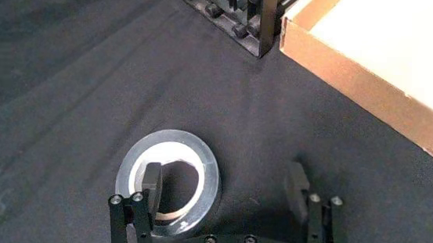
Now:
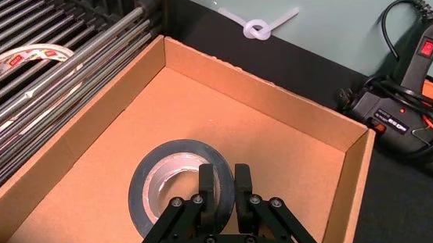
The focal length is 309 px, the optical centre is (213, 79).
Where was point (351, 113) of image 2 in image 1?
out of view
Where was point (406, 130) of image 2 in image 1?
out of view
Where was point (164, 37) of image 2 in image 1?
out of view
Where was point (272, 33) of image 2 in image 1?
out of view
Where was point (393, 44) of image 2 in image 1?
out of view
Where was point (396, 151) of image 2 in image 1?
out of view
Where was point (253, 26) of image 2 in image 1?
out of view
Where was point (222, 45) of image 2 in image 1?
out of view
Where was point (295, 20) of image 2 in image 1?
out of view
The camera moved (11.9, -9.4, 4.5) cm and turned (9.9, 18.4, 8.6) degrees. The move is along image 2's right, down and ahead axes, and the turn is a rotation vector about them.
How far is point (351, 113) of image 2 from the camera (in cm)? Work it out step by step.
In image 1: out of view, so can't triangulate
Estimated depth ≈ 25.6 cm
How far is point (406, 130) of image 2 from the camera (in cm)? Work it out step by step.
In image 1: out of view, so can't triangulate
Estimated depth ≈ 24.5 cm
